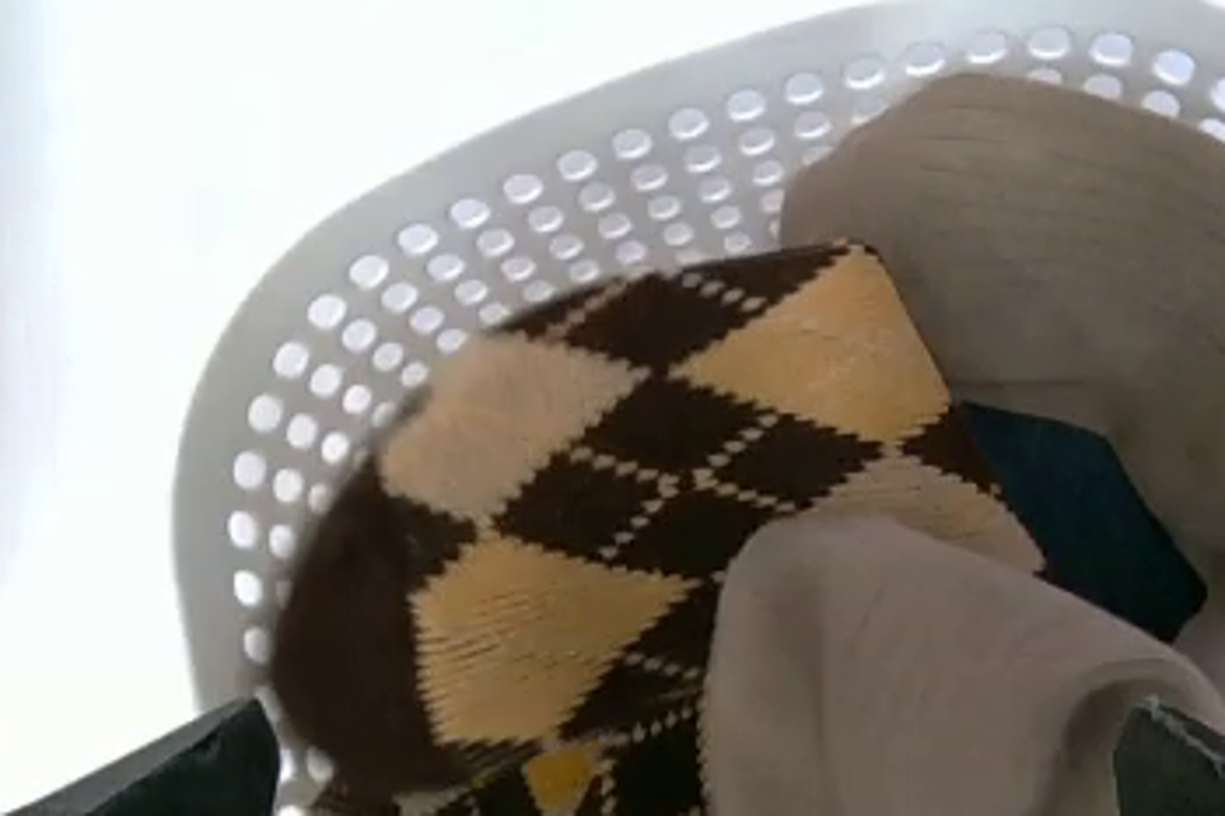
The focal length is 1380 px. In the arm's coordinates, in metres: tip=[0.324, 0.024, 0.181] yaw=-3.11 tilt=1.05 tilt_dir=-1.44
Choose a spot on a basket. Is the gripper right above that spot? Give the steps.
Basket: at (666, 166)
Spot straight below the gripper: (769, 739)
Offset right in the image ≈ -0.025 m
Offset up in the image ≈ 0.113 m
Image right, in the arm's axes = (cos(yaw), sin(yaw)) = (cos(-3.11), sin(-3.11)) = (-1.000, -0.032)
Image up, in the arm's axes = (-sin(yaw), cos(yaw)) = (0.032, -1.000)
Move = offset right × image right + offset up × image up = -0.025 × (-1.000, -0.032) + 0.113 × (0.032, -1.000) = (0.029, -0.112) m
Goal = tip + move = (0.324, 0.024) + (0.029, -0.112) = (0.353, -0.088) m
Distance to move = √(0.029² + (-0.112)²) = 0.116 m
Lined up (within 0.02 m)? 0.116 ≥ 0.02, so no
